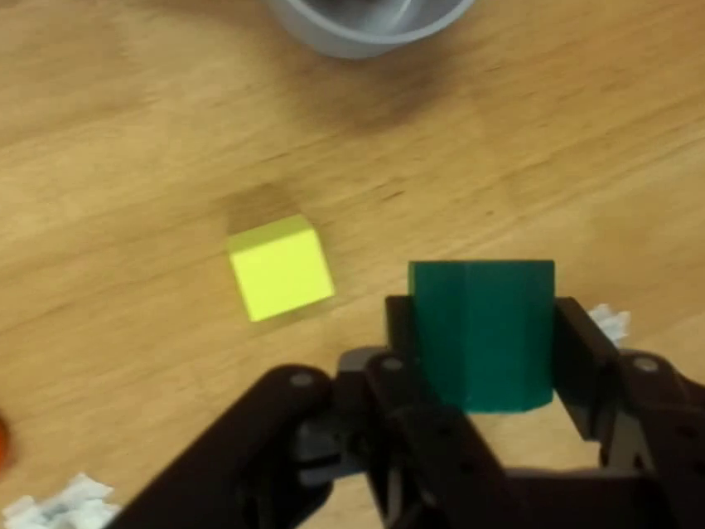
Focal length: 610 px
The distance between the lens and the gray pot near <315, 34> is 22.0 cm.
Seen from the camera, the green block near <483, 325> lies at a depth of 15.5 cm.
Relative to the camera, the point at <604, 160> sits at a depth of 29.2 cm.
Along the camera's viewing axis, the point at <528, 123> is 28.2 cm out.
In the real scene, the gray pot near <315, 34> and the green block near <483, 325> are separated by 12.8 cm, point to point.
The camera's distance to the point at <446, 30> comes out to 26.9 cm.
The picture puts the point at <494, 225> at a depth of 28.6 cm.
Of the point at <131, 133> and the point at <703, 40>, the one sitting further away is the point at <703, 40>.
